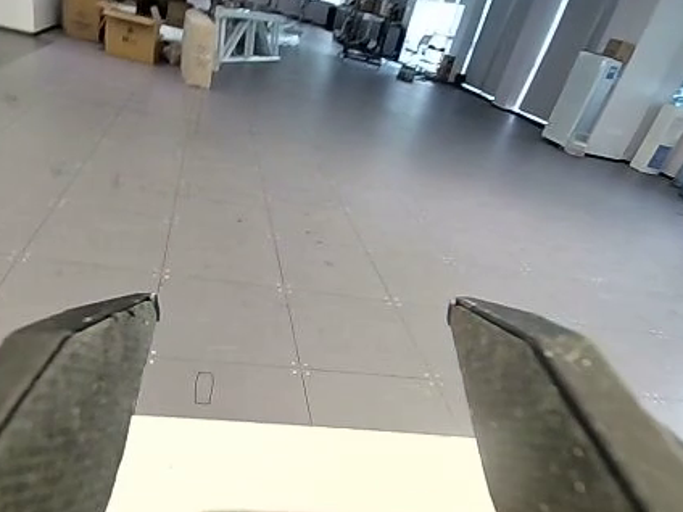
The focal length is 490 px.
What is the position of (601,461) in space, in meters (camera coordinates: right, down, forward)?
(0.029, 0.023, 0.055)

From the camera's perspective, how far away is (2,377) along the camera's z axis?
5.8cm

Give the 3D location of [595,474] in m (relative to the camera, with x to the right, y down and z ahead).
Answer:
(0.028, 0.025, 0.055)

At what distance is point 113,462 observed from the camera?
0.249ft

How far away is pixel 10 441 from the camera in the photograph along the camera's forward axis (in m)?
0.052

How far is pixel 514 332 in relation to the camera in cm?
7.3

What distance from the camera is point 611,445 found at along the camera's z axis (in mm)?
55

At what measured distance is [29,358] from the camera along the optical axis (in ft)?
0.201

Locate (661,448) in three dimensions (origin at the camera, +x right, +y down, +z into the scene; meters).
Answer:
(0.036, 0.022, 0.055)

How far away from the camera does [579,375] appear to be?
0.207 ft

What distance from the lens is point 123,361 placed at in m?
0.079

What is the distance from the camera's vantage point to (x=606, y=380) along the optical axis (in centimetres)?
6.3
